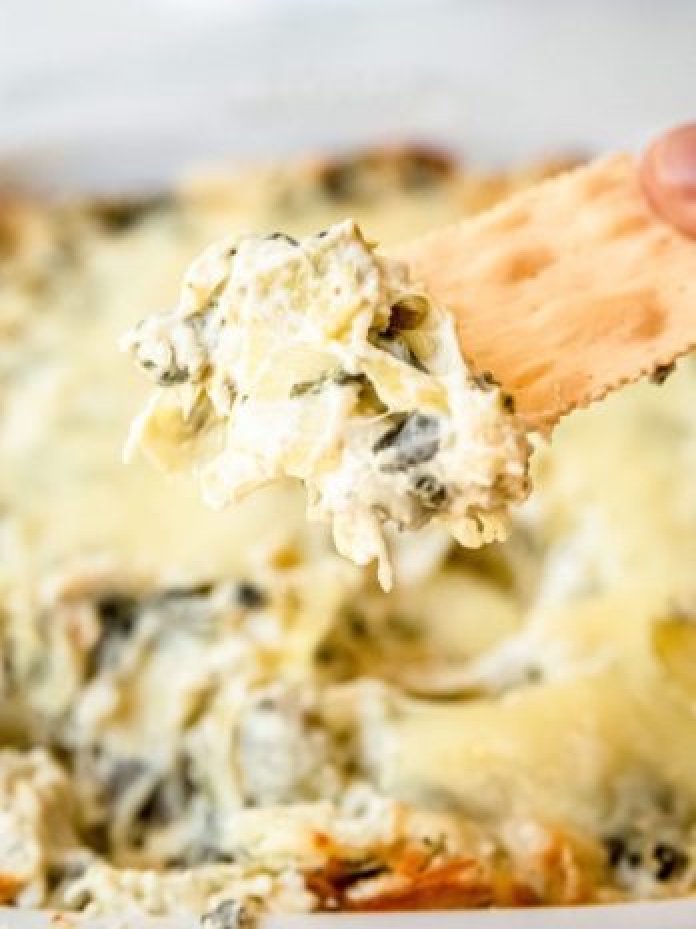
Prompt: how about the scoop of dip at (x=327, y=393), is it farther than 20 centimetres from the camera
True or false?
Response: true

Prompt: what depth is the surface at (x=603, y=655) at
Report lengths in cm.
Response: The estimated depth of the surface at (x=603, y=655) from the camera is 46.9 centimetres.

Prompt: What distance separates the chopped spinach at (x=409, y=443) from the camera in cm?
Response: The estimated depth of the chopped spinach at (x=409, y=443) from the camera is 37.2 centimetres.

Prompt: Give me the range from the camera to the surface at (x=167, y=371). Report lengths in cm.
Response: The surface at (x=167, y=371) has a depth from the camera of 38.8 centimetres.

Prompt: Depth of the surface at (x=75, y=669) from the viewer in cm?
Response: Looking through the camera, the surface at (x=75, y=669) is about 48.5 centimetres away.

